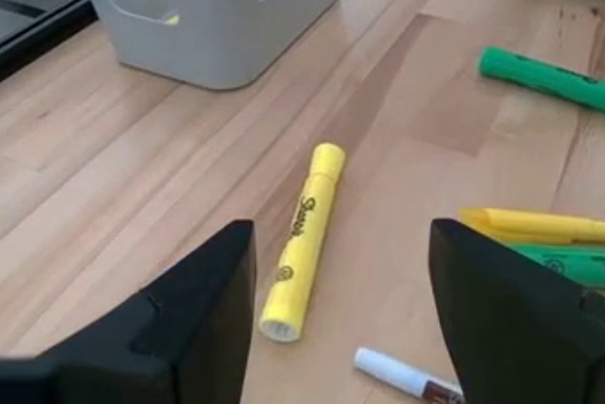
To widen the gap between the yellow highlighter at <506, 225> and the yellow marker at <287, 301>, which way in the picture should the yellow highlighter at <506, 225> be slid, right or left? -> Right
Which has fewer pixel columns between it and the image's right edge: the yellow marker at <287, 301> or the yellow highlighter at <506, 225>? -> The yellow highlighter
